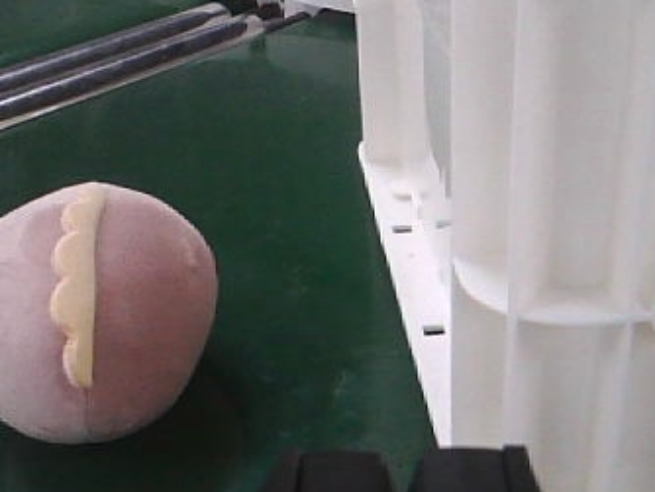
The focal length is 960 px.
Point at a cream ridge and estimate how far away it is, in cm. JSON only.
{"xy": [83, 310], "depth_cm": 26.5}
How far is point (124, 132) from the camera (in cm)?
53.9
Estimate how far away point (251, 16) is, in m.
0.708
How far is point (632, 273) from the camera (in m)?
0.207
